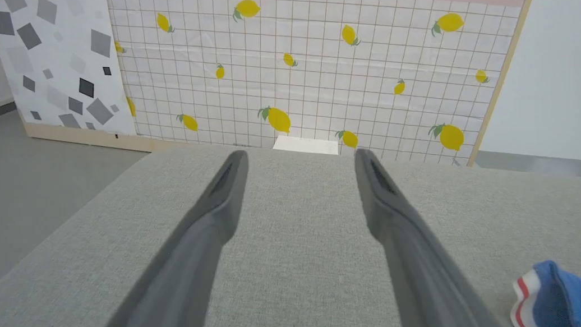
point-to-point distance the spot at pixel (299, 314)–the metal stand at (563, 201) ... no metal stand visible
